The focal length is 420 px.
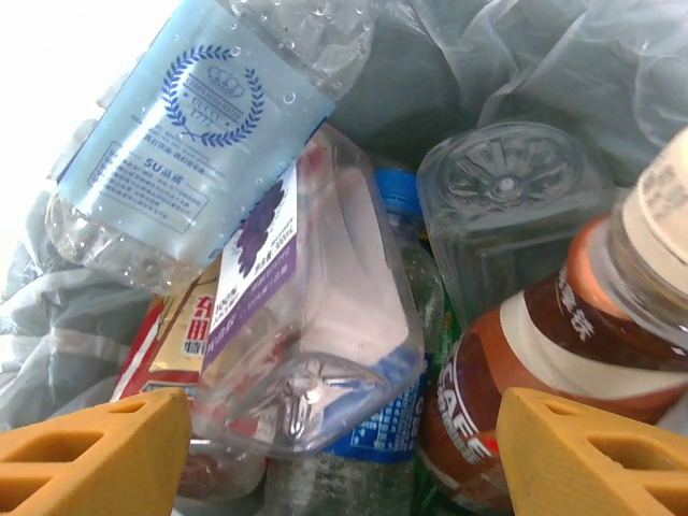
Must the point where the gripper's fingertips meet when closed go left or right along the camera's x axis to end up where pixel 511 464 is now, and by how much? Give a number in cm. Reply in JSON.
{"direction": "right", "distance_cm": 3.5}

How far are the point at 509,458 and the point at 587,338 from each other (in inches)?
1.21

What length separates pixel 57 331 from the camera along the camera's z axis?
15.5cm

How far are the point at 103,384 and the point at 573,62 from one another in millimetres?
190

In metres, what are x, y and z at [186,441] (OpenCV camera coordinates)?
(-0.035, 0.041, 0.094)

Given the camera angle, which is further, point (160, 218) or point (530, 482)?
point (160, 218)

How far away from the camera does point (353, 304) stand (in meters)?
0.112

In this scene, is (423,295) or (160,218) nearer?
(160,218)

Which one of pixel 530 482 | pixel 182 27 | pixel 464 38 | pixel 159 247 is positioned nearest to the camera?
pixel 530 482

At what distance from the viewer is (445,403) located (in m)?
0.133

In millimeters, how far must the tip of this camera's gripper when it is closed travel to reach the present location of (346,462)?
59

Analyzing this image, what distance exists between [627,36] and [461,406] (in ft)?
0.361

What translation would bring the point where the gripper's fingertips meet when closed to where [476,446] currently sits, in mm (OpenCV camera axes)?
(38, 21, 27)

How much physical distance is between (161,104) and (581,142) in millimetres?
134

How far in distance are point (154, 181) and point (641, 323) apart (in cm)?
12.9

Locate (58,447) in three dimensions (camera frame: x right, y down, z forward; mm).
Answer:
(-49, 33, 72)

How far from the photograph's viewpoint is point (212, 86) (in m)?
0.122

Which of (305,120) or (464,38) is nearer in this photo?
(305,120)

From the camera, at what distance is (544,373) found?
0.330ft

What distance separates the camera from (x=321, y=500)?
14.1 cm

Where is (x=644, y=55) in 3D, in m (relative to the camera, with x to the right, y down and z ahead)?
(0.077, -0.051, 0.106)

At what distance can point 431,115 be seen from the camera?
216 millimetres

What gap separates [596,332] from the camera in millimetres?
89

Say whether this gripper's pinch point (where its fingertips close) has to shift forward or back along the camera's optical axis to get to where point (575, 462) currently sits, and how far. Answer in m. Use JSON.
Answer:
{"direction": "back", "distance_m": 0.030}

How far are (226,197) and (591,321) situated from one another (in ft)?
0.351

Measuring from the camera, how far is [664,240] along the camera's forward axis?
70 millimetres

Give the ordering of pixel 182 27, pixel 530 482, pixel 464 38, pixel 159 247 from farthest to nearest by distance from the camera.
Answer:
pixel 464 38 → pixel 159 247 → pixel 182 27 → pixel 530 482
